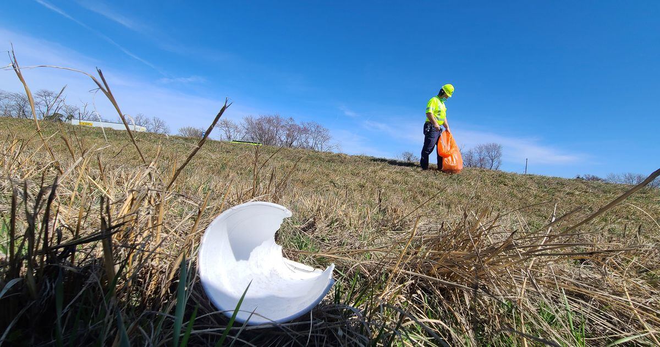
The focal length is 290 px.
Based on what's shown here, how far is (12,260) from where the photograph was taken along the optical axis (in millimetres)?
776

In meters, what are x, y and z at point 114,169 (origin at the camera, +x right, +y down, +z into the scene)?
(-1.81, -0.03, 2.43)

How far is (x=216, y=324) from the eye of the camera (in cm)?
96

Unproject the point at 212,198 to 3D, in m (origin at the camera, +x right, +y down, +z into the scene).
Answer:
(-0.80, 0.17, 1.97)

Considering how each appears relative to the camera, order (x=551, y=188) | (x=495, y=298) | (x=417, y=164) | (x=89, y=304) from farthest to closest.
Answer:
(x=417, y=164), (x=551, y=188), (x=495, y=298), (x=89, y=304)

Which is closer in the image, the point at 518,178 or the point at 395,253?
the point at 395,253

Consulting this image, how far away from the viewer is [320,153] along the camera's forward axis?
888 centimetres

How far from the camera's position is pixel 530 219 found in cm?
341

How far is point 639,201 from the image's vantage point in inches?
199

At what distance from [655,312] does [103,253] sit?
201 centimetres

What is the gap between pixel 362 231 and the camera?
1995mm

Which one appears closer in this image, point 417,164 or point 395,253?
point 395,253

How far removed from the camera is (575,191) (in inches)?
227

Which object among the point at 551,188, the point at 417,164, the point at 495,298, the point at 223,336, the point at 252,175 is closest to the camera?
the point at 223,336

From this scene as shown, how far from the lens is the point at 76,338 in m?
0.79

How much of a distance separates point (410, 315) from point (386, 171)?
18.0ft

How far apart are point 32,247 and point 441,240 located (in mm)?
1505

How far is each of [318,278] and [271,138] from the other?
33708mm

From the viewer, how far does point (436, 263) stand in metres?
1.28

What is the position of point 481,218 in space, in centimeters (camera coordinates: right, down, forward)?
(70, 21, 133)

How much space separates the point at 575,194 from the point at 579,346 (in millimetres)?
5755

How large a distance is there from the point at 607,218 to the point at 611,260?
253 centimetres

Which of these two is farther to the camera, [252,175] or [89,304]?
[252,175]
